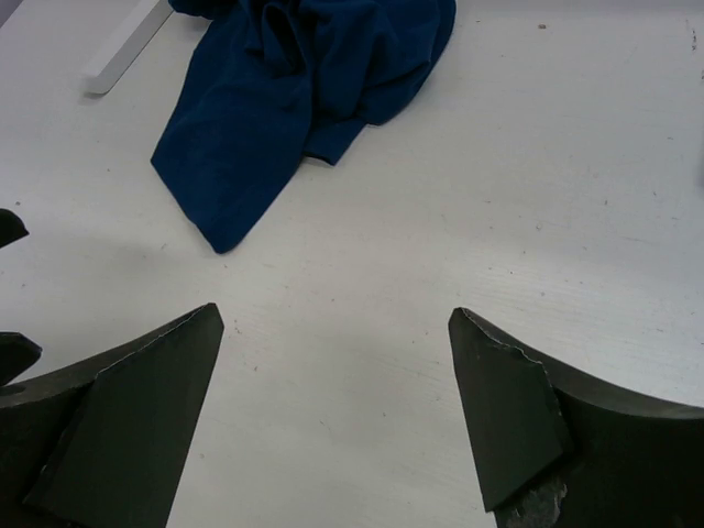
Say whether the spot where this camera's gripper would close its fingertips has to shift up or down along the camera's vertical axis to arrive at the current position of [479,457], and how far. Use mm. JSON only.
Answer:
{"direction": "down", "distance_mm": 35}

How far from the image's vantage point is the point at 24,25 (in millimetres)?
583

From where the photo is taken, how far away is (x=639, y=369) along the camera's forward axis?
0.246 m

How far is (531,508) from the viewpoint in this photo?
8.8cm

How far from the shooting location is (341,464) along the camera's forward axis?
0.263m

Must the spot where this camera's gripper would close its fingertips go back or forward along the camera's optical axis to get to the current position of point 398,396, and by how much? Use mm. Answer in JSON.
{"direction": "forward", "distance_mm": 122}

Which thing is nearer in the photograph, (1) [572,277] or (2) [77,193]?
(1) [572,277]

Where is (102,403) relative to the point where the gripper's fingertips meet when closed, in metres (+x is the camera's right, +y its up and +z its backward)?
(-0.040, -0.008, 0.071)

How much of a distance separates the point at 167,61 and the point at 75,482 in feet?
1.682

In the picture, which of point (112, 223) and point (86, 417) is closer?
point (86, 417)

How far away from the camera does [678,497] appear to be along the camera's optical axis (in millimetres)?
55

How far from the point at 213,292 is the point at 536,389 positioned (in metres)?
0.290

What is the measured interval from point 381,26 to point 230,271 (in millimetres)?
221

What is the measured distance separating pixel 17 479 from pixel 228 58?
1.402ft

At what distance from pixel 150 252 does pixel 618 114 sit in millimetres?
389

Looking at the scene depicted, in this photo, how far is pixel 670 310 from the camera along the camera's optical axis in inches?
10.02

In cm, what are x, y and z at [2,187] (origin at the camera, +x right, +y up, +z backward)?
(-37.1, 8.8, -45.2)

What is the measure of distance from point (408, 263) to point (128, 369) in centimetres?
23.7

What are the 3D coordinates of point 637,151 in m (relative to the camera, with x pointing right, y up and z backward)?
(0.202, 0.084, -0.301)

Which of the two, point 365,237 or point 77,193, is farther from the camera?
point 77,193

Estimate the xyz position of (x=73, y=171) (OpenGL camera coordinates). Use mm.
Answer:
(-287, 102, -437)

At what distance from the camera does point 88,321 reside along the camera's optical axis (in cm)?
35.4

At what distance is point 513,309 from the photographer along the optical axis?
27.7 cm

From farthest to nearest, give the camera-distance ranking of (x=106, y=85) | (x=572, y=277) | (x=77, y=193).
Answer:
(x=106, y=85) > (x=77, y=193) > (x=572, y=277)

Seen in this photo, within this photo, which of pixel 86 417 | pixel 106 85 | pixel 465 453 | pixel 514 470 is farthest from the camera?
pixel 106 85

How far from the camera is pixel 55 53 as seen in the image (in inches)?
21.18

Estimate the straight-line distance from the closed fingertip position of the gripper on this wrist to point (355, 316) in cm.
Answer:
15.3
